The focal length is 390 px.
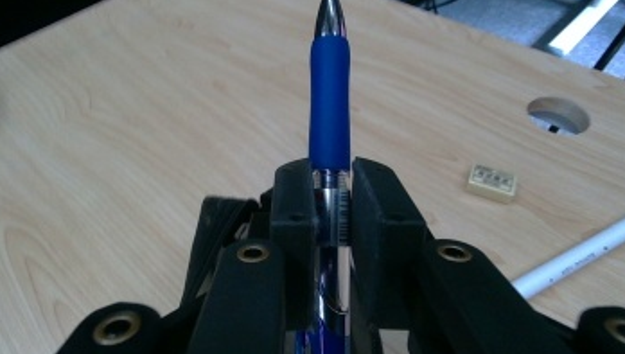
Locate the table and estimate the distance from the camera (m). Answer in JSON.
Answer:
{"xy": [92, 141], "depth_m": 0.355}

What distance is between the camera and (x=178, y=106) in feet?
1.247

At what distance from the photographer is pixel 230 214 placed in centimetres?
22.0

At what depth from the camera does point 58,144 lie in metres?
0.353

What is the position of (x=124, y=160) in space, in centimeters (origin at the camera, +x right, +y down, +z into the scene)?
(-16.7, -1.4, 33.7)

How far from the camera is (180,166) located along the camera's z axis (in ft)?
1.086

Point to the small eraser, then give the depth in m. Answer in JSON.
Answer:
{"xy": [491, 182], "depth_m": 0.296}

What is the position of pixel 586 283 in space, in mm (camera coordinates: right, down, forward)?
(175, 68, 259)

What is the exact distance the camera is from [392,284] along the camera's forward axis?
0.078m

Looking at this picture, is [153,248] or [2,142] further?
[2,142]

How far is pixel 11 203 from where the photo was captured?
0.312m

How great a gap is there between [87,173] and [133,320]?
32.0 centimetres

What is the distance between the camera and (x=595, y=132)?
34.2cm

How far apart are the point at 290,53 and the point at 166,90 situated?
0.457ft

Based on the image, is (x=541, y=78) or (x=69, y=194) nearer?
(x=69, y=194)

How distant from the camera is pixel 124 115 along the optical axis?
0.374 meters

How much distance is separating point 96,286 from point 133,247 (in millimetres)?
36

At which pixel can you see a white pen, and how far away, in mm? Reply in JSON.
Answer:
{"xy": [586, 254], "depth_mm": 259}

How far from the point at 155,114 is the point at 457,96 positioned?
29.1 cm

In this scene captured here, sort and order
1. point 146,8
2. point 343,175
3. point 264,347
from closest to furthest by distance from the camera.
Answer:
point 264,347, point 343,175, point 146,8
